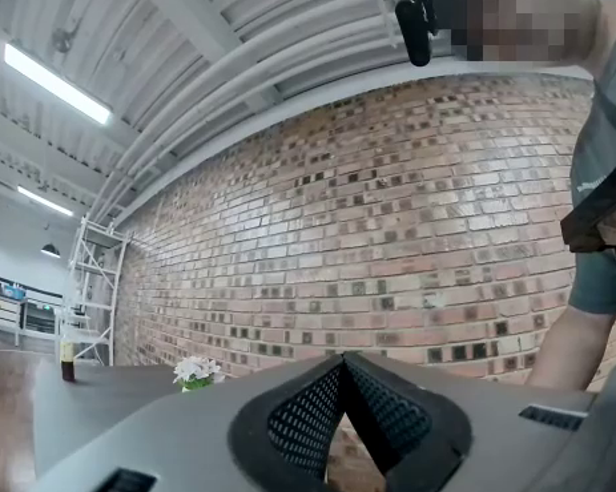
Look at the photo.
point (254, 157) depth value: 131 centimetres
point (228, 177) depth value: 139 centimetres
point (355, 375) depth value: 8 centimetres
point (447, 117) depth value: 72 centimetres
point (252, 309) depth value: 91 centimetres
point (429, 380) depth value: 6 centimetres
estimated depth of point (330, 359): 10 centimetres
